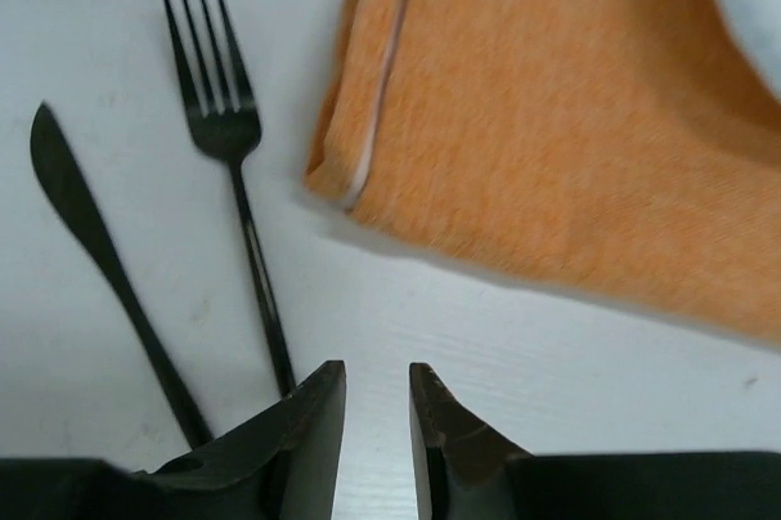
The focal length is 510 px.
To slide the dark fork at <224, 125> horizontally in the image until it touches the black knife at <58, 173>, which way does the dark fork at <224, 125> move, left or right?
Answer: Left
Measuring x from the photo's centre, increasing to the left, is the black knife at <58, 173>'s horizontal error negative or positive?
Answer: Positive
During a right-to-left gripper sweep in the camera's view, is the dark fork at <224, 125> reached after or before the gripper's present spot?
Answer: After
